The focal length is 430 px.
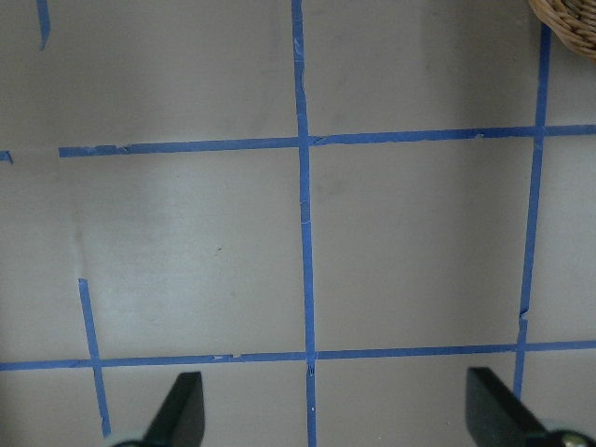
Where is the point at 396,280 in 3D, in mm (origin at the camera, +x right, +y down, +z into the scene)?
(105, 60, 465)

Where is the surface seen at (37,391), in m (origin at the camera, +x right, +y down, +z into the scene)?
(-0.300, 0.192, 0.494)

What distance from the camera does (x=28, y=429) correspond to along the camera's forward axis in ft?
1.66

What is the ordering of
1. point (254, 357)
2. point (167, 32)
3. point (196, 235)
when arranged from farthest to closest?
point (254, 357) > point (196, 235) > point (167, 32)

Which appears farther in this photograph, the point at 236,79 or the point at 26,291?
the point at 26,291

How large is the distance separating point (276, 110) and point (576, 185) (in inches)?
12.45

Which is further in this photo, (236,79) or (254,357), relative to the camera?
(254,357)

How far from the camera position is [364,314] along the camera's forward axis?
18.67 inches

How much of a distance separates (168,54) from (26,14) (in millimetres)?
137

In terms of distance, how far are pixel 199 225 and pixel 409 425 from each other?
334 mm

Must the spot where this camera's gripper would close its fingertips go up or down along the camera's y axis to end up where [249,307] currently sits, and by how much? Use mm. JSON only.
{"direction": "down", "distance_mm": 33}

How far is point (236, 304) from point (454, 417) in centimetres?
28.8

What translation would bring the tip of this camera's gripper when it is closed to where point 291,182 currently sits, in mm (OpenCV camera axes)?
(-19, -102, 281)

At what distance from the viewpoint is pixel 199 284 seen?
466 mm

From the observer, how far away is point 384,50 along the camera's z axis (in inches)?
16.23

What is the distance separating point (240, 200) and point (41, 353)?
0.29 m

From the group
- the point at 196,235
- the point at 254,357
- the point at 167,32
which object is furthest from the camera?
the point at 254,357

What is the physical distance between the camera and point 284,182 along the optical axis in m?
0.44

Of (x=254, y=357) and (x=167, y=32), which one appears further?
(x=254, y=357)

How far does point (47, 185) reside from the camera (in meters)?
0.44

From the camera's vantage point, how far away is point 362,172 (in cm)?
43.9

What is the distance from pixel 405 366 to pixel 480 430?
0.37 meters

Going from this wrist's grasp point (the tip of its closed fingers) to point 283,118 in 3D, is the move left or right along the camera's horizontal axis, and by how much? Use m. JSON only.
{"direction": "left", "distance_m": 0.027}

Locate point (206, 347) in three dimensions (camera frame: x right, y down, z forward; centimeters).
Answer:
(-10.4, 13.7, 48.3)

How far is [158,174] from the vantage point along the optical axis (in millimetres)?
439

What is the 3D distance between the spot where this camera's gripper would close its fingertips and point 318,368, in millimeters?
345

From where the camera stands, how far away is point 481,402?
0.13 m
